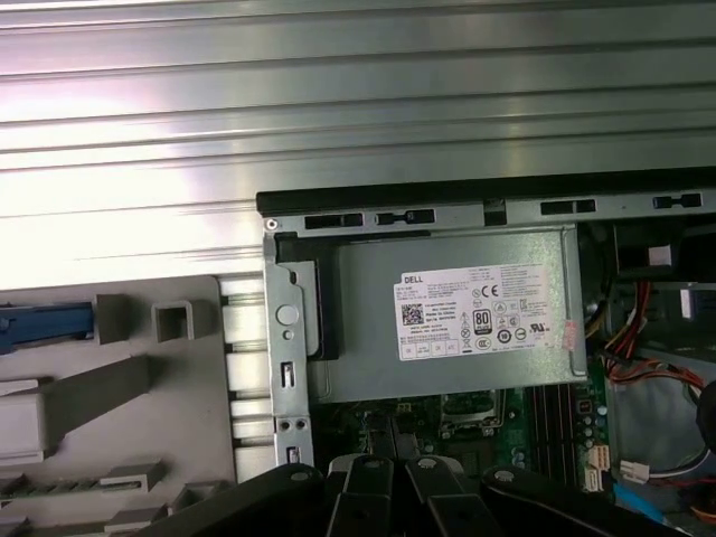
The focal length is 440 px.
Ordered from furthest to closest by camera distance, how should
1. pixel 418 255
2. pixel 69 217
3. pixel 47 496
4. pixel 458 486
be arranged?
pixel 69 217
pixel 47 496
pixel 418 255
pixel 458 486

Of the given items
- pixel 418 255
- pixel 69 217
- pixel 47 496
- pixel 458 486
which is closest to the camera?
pixel 458 486

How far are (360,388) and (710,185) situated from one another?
19.7 cm

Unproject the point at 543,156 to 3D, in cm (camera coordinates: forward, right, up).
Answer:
(38.1, 16.1, 10.2)

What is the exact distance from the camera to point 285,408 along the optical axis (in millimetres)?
197

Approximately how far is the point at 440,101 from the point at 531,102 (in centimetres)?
8.0

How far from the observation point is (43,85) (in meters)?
0.369

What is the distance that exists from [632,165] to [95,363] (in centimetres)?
48.5

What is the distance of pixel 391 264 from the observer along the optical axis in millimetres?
215

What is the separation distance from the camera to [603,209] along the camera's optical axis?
0.691ft

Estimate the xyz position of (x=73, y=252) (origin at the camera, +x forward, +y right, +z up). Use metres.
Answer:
(0.366, -0.237, 0.018)

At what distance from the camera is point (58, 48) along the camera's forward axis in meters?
0.370

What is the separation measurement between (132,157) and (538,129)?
34.8cm

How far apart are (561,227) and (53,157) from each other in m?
0.394

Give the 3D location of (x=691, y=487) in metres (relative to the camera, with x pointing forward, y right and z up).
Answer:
(0.366, 0.279, -0.178)

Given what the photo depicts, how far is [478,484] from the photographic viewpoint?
113 millimetres

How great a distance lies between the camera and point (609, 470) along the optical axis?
0.352m

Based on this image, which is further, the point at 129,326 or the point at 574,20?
the point at 574,20

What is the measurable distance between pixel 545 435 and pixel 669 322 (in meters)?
0.143

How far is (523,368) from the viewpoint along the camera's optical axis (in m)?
0.217

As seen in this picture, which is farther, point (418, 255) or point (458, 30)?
point (458, 30)

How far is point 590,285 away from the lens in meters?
0.364

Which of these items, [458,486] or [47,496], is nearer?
[458,486]
